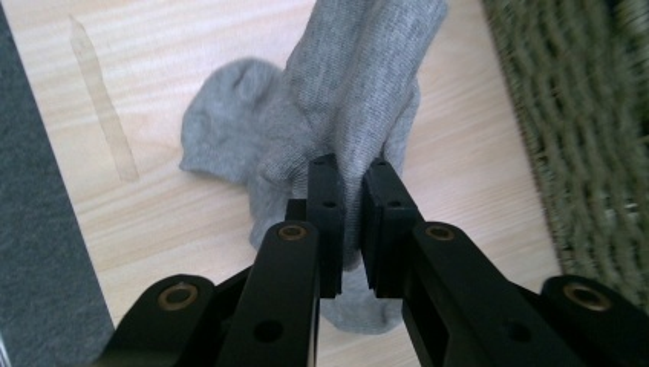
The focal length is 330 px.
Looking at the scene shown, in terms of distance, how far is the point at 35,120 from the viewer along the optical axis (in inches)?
30.35

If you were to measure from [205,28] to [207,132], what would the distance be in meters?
0.057

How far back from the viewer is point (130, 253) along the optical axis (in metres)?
0.172

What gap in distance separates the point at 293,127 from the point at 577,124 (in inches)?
5.08

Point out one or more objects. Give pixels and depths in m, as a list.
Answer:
- grey sock (360, 92): 0.099 m

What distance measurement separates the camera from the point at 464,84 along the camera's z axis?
0.185 meters

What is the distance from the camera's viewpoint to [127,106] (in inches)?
6.78

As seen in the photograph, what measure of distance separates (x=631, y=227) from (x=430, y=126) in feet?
0.320

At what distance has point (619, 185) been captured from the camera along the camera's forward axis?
0.139 metres

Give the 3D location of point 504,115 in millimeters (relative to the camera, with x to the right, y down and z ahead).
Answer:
(101, -39, 186)

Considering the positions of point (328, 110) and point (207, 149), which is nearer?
point (328, 110)

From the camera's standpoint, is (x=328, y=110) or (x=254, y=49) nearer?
(x=328, y=110)

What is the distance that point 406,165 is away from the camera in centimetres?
18.3

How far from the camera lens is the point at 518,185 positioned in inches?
7.37

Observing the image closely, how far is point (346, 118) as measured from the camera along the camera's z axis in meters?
0.102

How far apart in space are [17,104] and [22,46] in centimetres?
82.9

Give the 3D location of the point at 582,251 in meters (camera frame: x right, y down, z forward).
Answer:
(0.132, 0.035, 0.168)

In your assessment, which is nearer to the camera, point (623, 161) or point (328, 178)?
point (328, 178)
